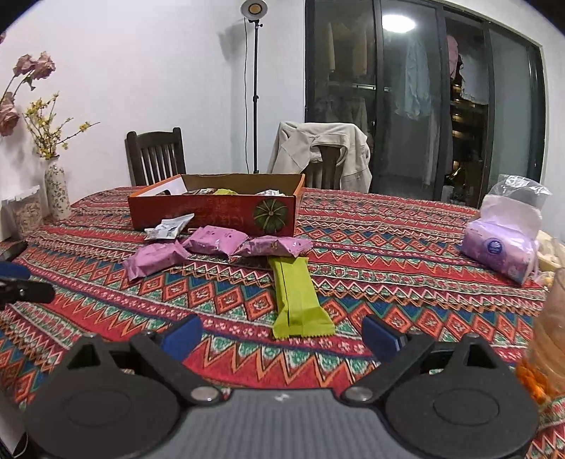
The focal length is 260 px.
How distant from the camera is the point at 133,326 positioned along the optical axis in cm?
22.4

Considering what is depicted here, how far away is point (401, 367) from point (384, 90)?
215.9cm

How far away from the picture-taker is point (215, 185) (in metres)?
0.619

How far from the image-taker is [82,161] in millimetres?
696

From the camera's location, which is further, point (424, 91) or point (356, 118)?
point (356, 118)

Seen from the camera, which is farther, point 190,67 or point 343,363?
point 190,67

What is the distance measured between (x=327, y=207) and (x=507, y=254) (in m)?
0.393

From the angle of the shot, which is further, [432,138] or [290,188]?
[432,138]

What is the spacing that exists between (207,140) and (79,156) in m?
1.025

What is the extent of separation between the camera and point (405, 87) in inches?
74.06

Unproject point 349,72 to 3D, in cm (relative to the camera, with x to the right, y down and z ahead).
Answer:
(62.4, -173.3, 200.1)

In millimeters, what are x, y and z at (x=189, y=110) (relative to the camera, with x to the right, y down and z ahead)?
(-552, -846, 1303)

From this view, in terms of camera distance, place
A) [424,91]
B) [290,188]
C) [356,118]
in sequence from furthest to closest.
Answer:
1. [356,118]
2. [424,91]
3. [290,188]

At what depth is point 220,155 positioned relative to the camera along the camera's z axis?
5.913 ft

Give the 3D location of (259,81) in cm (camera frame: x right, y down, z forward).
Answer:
(-17.6, -129.0, 164.6)

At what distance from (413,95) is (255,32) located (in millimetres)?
1527

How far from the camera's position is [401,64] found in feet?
5.811

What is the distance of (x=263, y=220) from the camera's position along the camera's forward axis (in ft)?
1.357

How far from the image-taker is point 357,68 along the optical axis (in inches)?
77.31

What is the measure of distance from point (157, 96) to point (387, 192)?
2.160 metres

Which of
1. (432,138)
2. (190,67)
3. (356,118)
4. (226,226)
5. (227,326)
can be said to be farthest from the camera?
(356,118)

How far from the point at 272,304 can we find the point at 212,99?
1752 millimetres

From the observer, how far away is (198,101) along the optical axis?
137.1 cm
